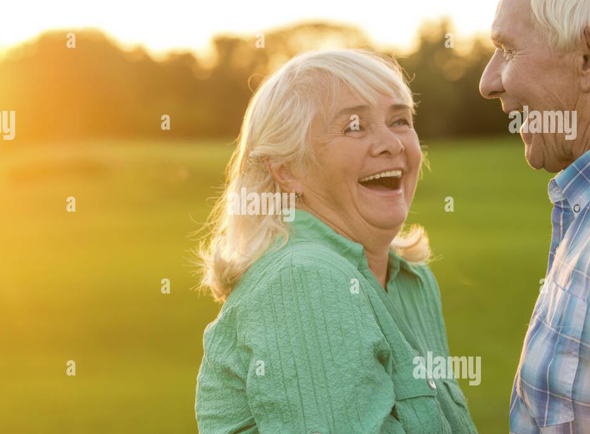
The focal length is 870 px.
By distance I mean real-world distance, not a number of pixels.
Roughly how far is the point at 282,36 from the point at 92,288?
18.0 meters

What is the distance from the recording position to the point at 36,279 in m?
23.5

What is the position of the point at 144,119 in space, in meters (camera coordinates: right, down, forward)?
(-8.49, -5.46, 48.63)

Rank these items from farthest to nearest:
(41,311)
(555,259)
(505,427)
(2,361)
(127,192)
(127,192)
(41,311)
(2,361)
(505,427)
(555,259)

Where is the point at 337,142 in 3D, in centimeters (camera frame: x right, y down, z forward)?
(15, -27, 309)

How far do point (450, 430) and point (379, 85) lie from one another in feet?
4.00

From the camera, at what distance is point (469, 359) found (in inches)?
525

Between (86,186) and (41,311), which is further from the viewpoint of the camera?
(86,186)

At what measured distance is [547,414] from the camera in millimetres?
2656

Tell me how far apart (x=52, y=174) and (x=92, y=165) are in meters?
2.81

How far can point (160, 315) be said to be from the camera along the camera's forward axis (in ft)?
56.8

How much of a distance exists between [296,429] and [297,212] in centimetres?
81

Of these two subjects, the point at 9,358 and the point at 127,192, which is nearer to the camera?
the point at 9,358

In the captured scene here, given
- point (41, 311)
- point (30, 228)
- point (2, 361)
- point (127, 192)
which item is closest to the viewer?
point (2, 361)

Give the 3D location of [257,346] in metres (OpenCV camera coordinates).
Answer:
(-0.12, 0.40, 2.65)

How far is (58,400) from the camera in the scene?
39.5 ft

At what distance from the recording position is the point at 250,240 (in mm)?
2958

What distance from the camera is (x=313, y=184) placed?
10.3 ft

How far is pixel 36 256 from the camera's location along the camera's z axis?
91.4ft

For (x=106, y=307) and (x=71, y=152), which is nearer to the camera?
(x=106, y=307)

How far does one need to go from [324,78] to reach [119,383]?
10.5 m

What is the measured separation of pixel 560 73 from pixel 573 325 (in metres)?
0.83

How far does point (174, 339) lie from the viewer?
1553 centimetres
